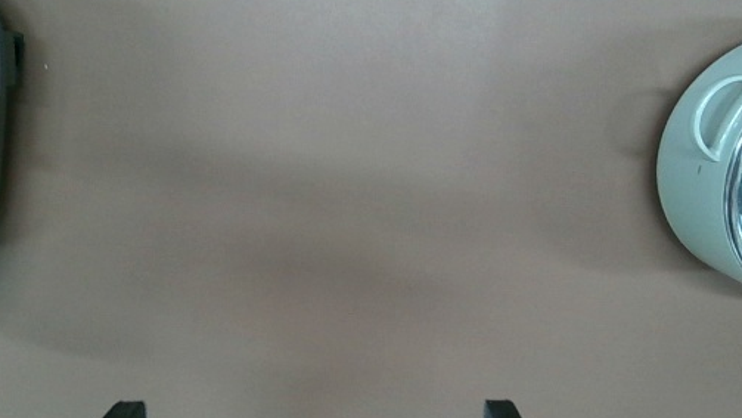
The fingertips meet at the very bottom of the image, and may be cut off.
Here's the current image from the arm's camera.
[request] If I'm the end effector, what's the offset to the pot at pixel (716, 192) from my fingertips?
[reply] 315 millimeters right, 38 millimeters up, 318 millimeters forward
